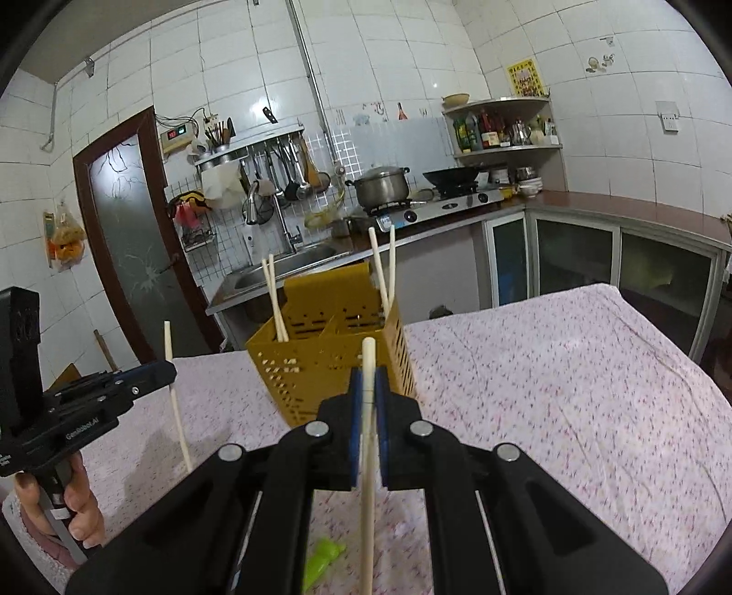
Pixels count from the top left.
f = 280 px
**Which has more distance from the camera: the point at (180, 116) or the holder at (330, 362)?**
the point at (180, 116)

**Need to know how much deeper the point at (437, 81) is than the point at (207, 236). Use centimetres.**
24.0 cm

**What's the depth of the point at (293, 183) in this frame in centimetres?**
124.7 cm

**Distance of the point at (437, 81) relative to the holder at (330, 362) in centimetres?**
197.9 cm

